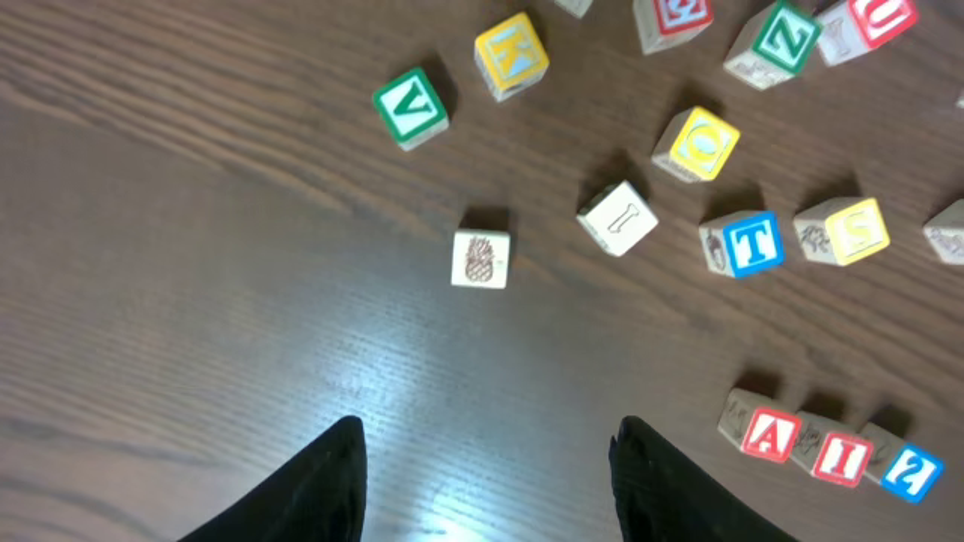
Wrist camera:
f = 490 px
If the arm must grab whichever item is horizontally nearer the left edge of the image, which does it take, the block at <509, 53> or the cube at <774, 45>?
A. the block
B. the cube
=> A
Which would a vertical shutter slit moving right-to-left across the frame expose last, the cube at <774, 45> or the block at <509, 53>?
A. the cube
B. the block
=> B
